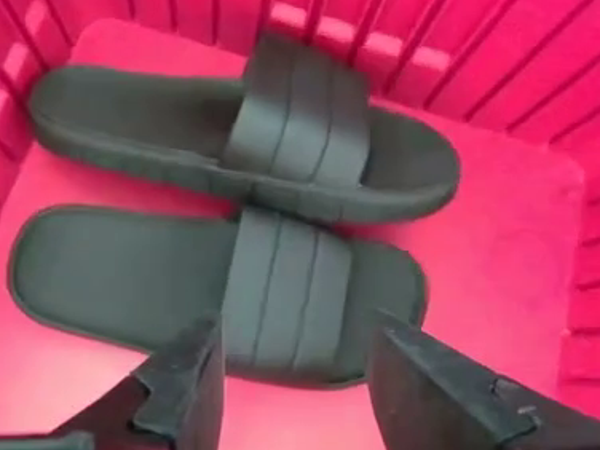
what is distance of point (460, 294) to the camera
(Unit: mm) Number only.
371
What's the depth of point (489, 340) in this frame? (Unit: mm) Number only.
366
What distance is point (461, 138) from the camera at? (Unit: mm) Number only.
400
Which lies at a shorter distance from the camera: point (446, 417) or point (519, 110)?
point (446, 417)
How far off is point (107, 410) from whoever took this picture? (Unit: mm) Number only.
62
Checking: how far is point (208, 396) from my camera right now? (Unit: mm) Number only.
80
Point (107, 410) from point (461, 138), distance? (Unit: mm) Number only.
378
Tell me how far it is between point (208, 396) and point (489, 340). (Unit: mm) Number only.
324
